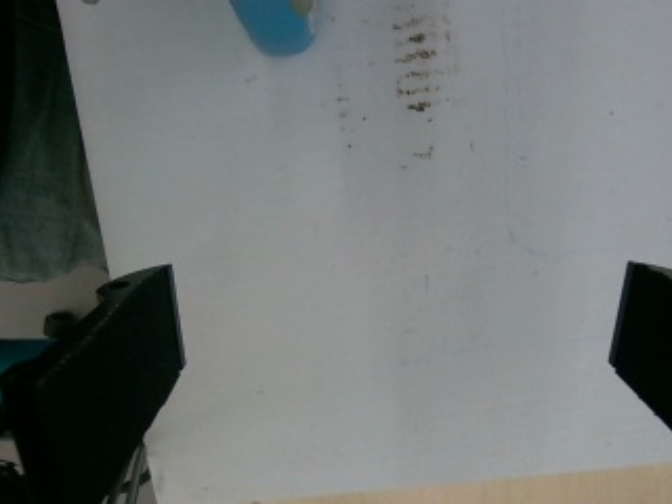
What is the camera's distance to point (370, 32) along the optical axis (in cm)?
31.0

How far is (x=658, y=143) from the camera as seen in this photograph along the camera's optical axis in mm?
331

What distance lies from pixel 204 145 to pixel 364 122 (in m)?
0.115

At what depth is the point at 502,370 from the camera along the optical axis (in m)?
0.368

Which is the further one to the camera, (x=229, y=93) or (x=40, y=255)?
(x=40, y=255)

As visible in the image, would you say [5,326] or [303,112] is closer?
[303,112]

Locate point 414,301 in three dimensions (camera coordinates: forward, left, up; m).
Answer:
(0.354, -0.061, -0.038)

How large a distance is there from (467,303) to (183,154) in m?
0.240

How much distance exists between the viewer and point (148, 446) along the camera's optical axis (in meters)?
0.378

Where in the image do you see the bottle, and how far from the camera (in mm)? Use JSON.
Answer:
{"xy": [276, 26], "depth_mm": 236}

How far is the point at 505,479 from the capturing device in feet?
1.285

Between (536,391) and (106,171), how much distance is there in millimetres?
376

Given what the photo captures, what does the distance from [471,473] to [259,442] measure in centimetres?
18.3

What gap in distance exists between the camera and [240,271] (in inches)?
13.64

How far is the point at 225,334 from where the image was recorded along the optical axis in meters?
0.357

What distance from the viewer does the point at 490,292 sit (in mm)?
354

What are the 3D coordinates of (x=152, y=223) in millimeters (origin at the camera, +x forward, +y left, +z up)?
(338, 135, 21)

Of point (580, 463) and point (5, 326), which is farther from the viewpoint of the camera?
point (5, 326)
